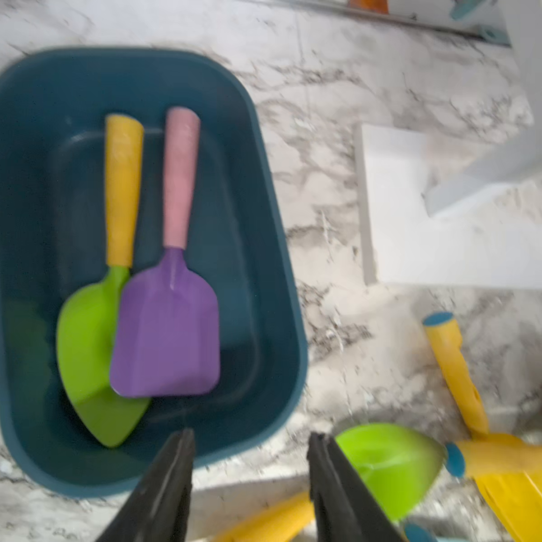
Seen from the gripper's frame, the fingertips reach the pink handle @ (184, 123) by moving 2.0 in left, 3.2 in up and 7.6 in forward.
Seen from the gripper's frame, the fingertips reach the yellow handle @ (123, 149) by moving 3.5 in left, 2.6 in up and 6.6 in forward.
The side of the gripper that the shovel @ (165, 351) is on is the left.
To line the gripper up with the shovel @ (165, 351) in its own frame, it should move 2.2 in left and 1.8 in down.
